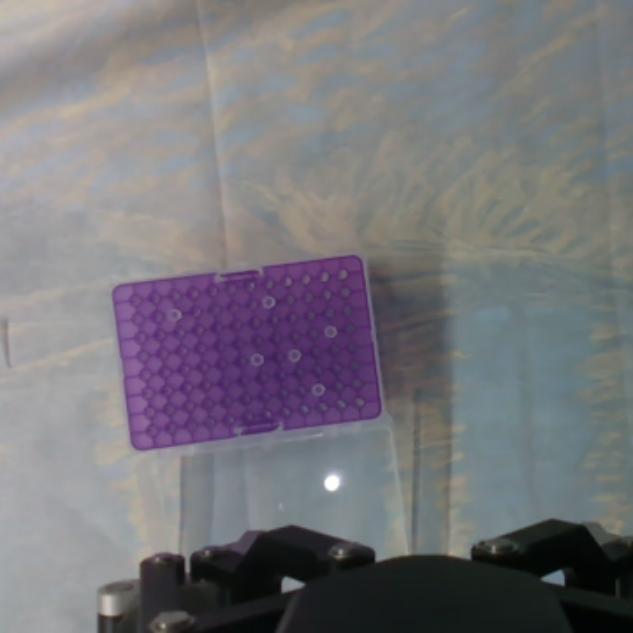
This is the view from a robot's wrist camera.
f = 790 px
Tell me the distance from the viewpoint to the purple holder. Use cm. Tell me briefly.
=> From the viewpoint of this photo, the purple holder is 37.7 cm away.
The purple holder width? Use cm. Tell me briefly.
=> The estimated width of the purple holder is 7.6 cm.
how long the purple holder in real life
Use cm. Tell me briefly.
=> Tip to tip, the purple holder measures about 11.8 cm.
